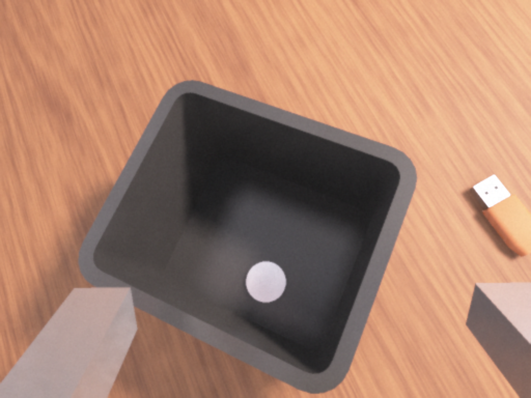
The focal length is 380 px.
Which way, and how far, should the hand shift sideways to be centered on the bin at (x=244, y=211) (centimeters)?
1.9 centimeters left, more or less.
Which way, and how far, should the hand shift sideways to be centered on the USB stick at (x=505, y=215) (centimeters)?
10.1 centimeters right, more or less.
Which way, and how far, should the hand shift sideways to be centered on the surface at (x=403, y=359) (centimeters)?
5.3 centimeters right, more or less.
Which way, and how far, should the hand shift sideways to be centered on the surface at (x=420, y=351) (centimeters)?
6.0 centimeters right, more or less.
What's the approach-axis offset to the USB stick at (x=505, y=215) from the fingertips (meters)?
0.077 meters in the pointing direction.
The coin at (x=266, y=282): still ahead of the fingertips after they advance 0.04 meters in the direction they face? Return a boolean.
True
